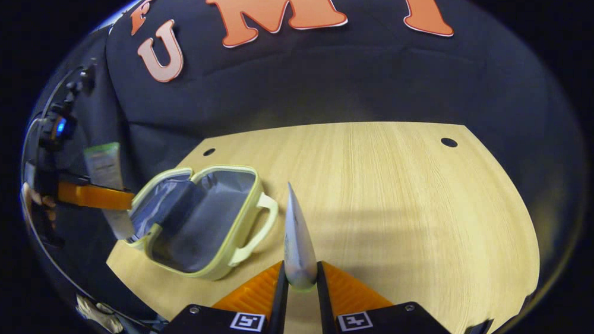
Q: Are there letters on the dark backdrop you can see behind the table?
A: Yes, there are.
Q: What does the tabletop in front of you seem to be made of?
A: It seems to be made of light-coloured wood or a wood-look laminate.
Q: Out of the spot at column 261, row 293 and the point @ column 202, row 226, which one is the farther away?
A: the point @ column 202, row 226
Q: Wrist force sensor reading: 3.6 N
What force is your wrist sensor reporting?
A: 3.6 N
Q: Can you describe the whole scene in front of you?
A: I'm looking down at a light wooden table through a wide-angle lens, with my orange-and-black gripper fingers at the bottom around a pointed, pale grey object. To the left is an open, pale yellow-green case with a handle and a dark inside, and another orange-fingered gripper reaches in beside it. Behind the table hangs dark fabric with large orange letters on it.
